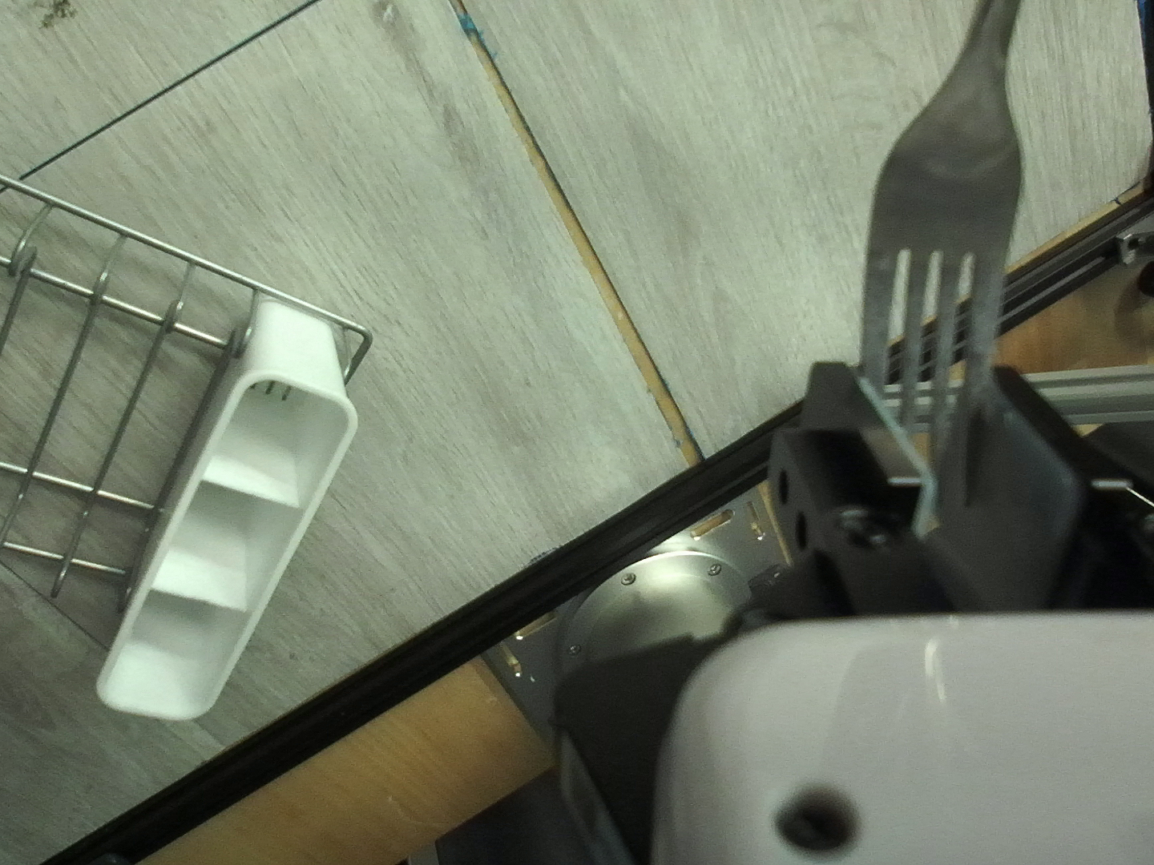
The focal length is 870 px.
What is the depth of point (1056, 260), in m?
0.494
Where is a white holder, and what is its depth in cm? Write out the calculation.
Location: (308, 344)
Edge pixels: (133, 713), (328, 322)
Apparent span = √((328 − 133)² + (713 − 322)²) = 437 px
Physical span ≈ 17.4 cm
Distance from the camera = focal length × physical span / apparent span = 870 × 17.4 / 437 = 34.6 cm
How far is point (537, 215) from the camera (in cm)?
40.2
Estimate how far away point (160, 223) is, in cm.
35.7
